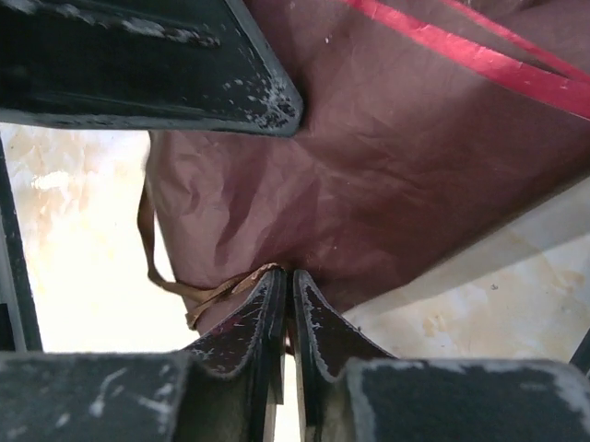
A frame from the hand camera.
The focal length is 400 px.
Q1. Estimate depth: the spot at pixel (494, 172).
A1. 4.8 inches.

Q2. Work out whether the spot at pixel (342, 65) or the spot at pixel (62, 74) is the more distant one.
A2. That would be the spot at pixel (342, 65).

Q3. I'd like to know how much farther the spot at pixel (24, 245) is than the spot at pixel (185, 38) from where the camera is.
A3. 6.2 inches, approximately.

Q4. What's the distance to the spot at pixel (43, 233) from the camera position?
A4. It's about 9.8 inches away.

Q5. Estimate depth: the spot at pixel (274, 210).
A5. Approximately 5.6 inches.

